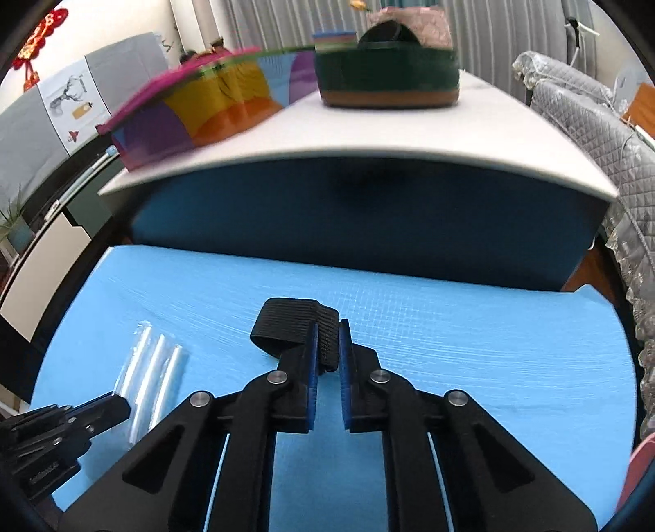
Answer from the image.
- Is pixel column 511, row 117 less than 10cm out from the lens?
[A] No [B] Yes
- A
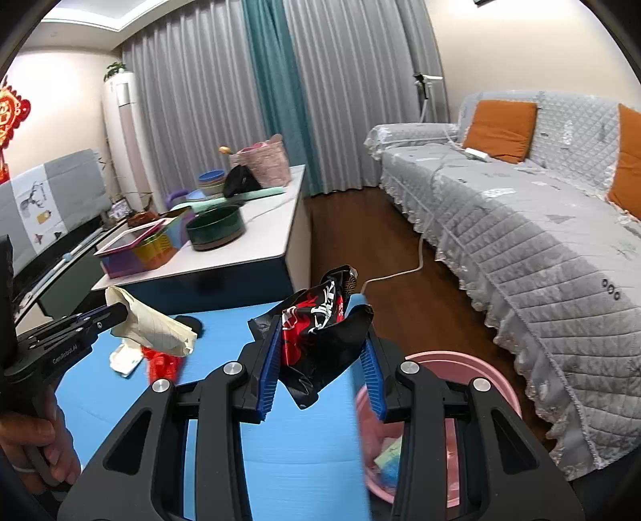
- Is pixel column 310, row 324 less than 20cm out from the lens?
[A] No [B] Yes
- B
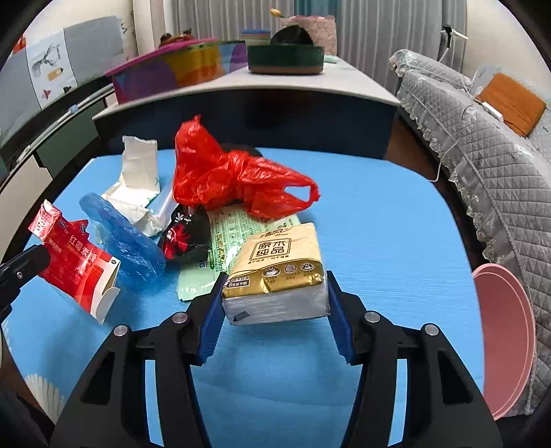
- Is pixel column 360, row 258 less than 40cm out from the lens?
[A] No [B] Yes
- B
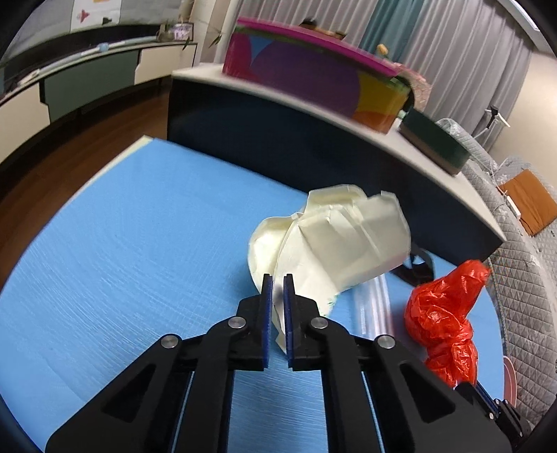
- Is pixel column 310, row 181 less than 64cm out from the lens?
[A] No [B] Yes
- B
